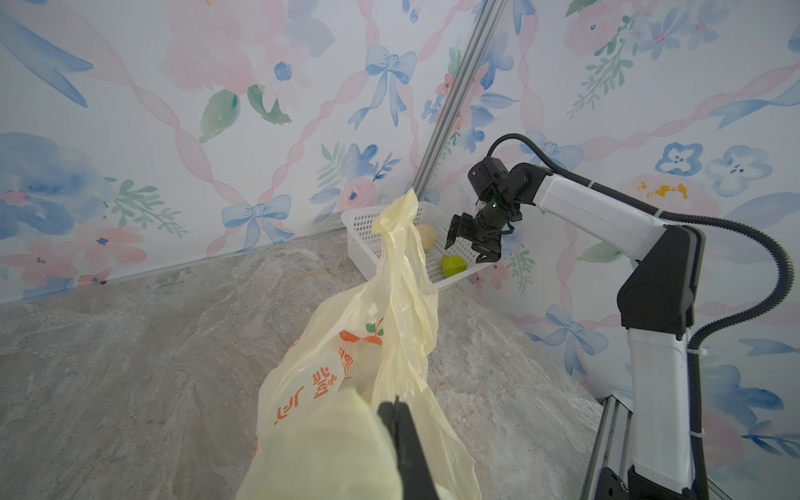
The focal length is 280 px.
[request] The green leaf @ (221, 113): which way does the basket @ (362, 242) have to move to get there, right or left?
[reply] left
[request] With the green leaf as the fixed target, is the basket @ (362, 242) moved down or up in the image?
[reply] up
